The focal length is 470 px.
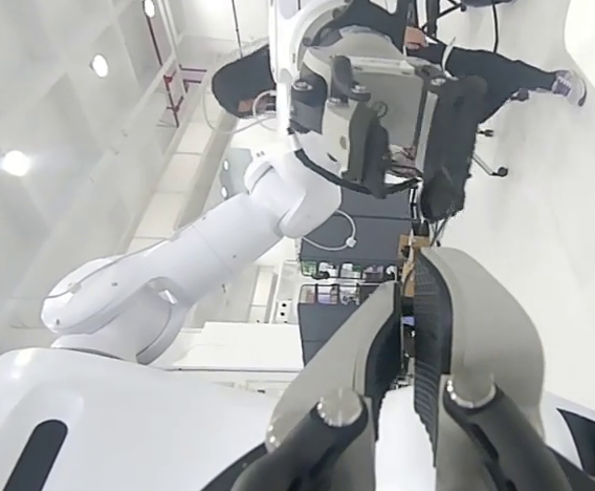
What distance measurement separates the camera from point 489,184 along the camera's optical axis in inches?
115.07

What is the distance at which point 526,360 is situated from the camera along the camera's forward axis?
0.086m

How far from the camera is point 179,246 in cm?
65.2

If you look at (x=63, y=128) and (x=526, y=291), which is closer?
(x=526, y=291)

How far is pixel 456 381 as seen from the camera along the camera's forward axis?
0.269 feet

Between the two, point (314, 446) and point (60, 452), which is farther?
point (60, 452)

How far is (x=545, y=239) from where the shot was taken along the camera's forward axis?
6.617 ft

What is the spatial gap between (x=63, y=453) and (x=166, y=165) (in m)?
7.119

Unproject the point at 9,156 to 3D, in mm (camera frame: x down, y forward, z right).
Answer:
(-846, 5568, -2734)

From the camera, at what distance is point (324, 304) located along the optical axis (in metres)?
4.772

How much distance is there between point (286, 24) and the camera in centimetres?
35.4

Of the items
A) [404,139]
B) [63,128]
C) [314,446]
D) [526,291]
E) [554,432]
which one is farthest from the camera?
[63,128]

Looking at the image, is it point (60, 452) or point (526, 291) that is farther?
point (526, 291)

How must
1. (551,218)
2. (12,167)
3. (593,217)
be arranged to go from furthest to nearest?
(12,167) → (551,218) → (593,217)

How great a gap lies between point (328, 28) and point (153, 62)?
791.9cm

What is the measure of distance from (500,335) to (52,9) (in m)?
6.897

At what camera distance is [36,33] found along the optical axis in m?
5.810

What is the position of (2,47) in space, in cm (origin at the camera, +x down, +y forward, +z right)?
(-188.5, 551.8, -272.3)

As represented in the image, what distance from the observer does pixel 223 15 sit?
7.504 metres

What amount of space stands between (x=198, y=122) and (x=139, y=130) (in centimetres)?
90.3

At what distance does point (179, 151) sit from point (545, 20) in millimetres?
5880

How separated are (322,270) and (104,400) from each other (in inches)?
170.51

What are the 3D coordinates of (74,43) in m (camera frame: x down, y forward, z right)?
(-2.263, 6.261, -2.389)
